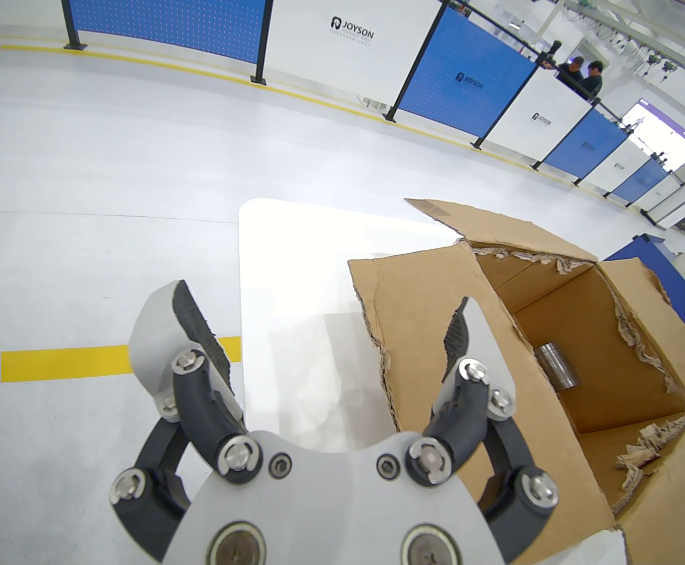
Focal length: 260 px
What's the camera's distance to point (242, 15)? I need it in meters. around 1.811 m
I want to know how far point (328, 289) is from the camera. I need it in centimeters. around 35.9 cm
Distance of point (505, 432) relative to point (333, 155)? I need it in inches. around 84.9 in
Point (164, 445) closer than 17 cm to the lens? yes
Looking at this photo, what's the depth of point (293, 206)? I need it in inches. around 17.0 in
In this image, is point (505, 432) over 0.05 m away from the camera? yes
